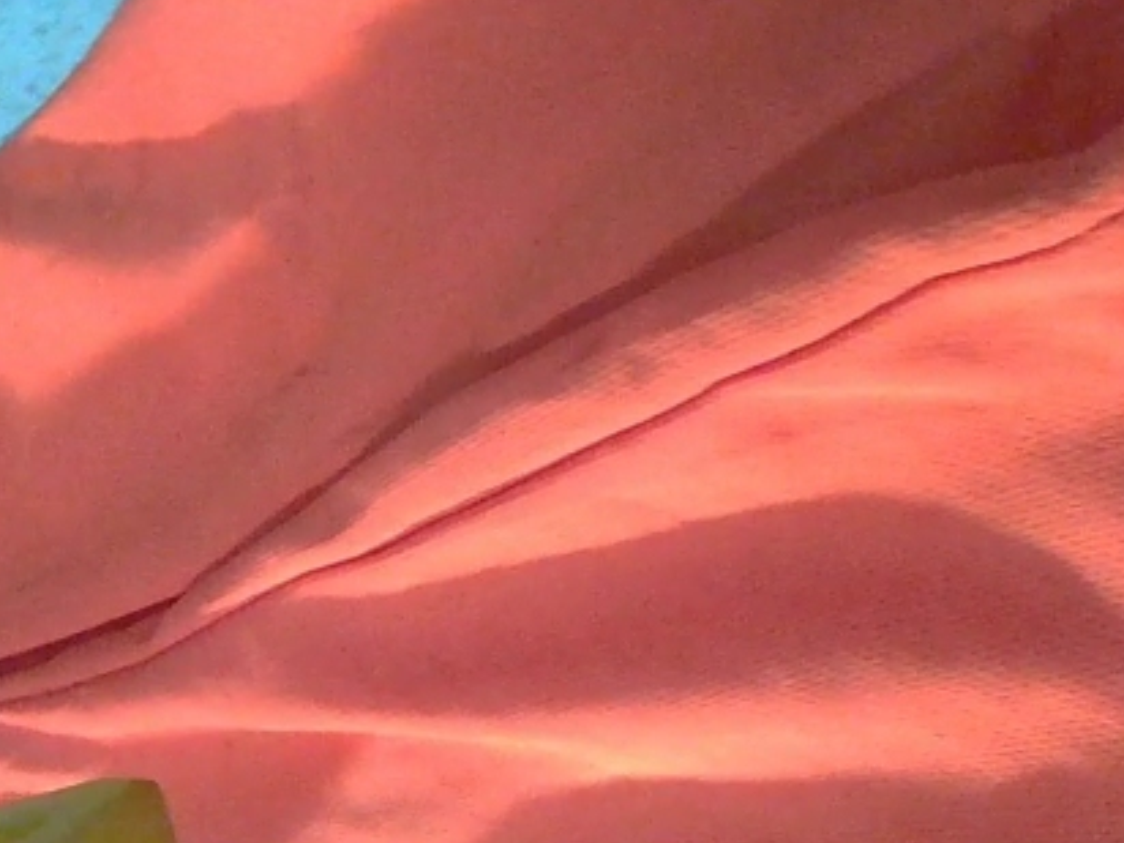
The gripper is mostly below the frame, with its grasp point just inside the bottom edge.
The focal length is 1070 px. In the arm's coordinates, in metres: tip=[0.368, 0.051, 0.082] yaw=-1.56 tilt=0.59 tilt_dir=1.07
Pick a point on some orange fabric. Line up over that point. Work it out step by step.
Orange fabric: pixel (724, 350)
Going straight down, the gripper lands at: (913, 605)
Offset right in the image ≈ -0.024 m
Offset up in the image ≈ 0.036 m
Image right, in the arm's axes = (cos(yaw), sin(yaw)) = (cos(-1.56), sin(-1.56)) = (0.011, -1.000)
Image up, in the arm's axes = (-sin(yaw), cos(yaw)) = (1.000, 0.011)
Move = offset right * image right + offset up * image up = -0.024 * (0.011, -1.000) + 0.036 * (1.000, 0.011) = (0.036, 0.024) m
Target = tip + move = (0.368, 0.051) + (0.036, 0.024) = (0.404, 0.075) m
Length of the move = sqrt(0.036^2 + 0.024^2) = 0.043 m
Lined up already (within 0.02 m)? 0.043 >= 0.02, so no
